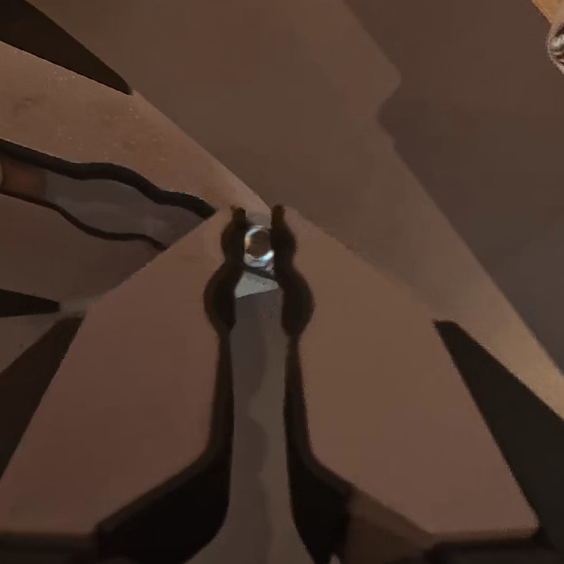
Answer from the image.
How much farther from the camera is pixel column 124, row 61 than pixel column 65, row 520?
18.8 centimetres
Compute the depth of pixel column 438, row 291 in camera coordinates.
23.1 centimetres
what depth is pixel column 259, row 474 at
23.3 centimetres
